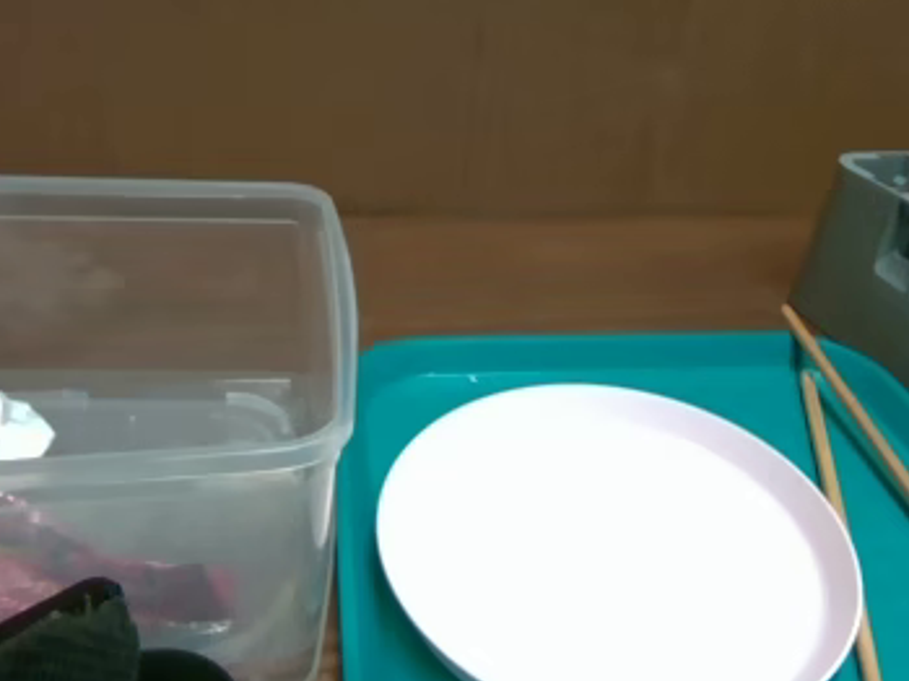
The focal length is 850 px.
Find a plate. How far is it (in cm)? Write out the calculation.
Pixel: (619, 557)
Opposite edges: (377, 519), (859, 615)
Apparent span = sqrt((859 - 377)^2 + (615 - 519)^2) = 491 px
Physical span ≈ 18.1 cm
Depth = focal length * physical span / apparent span = 850 * 18.1 / 491 = 31.3 cm
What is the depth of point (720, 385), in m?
0.462
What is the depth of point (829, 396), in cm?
46.5
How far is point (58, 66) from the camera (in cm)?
50.9
